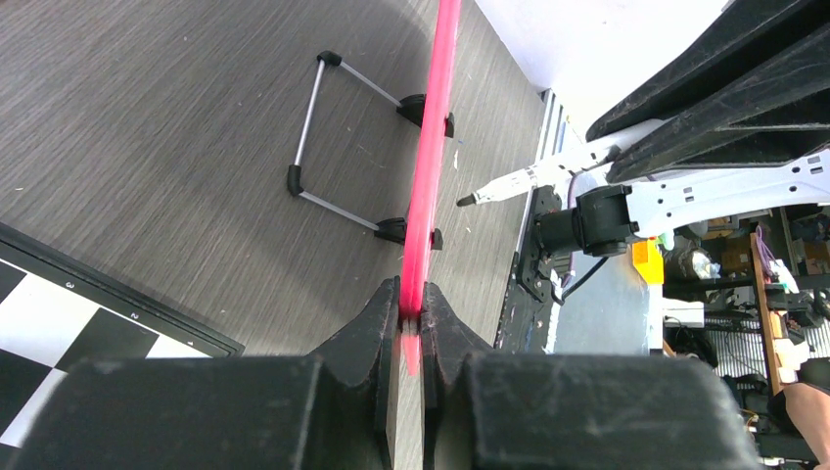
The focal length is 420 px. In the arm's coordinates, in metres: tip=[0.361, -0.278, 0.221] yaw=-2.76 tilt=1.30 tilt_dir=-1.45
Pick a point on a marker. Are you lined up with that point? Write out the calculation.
Marker: at (543, 173)
Spot straight below the gripper: (218, 329)
Gap right in the picture ≈ 0.029 m
Gap up in the picture ≈ 0.040 m
Picture right, in the arm's axes = (cos(yaw), sin(yaw)) = (cos(-2.76), sin(-2.76)) = (-0.928, -0.372)
Picture up, in the arm's axes = (-sin(yaw), cos(yaw)) = (0.372, -0.928)
Move = gap right * picture right + gap up * picture up = 0.029 * (-0.928, -0.372) + 0.040 * (0.372, -0.928) = (-0.012, -0.048) m
New position = tip + move = (0.361, -0.278) + (-0.012, -0.048) = (0.349, -0.326) m
Length of the move = sqrt((-0.012)^2 + (-0.048)^2) = 0.049 m
Lined up (within 0.02 m)? 0.049 >= 0.02, so no
